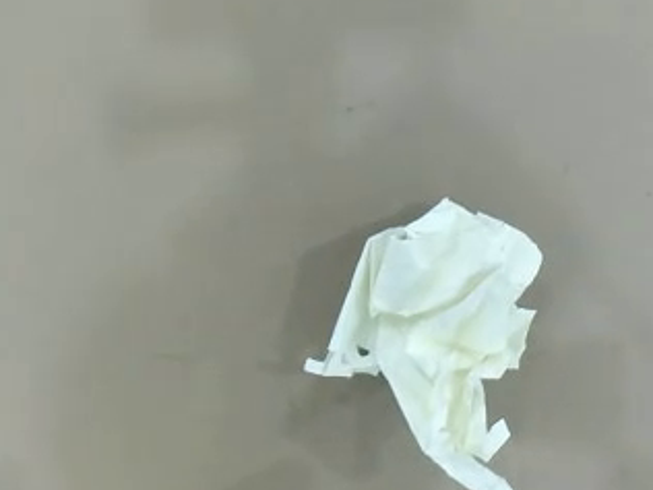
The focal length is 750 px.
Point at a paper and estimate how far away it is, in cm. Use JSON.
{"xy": [432, 319], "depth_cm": 18.5}
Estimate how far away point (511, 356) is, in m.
0.196
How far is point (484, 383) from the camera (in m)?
0.211
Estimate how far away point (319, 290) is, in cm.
19.8
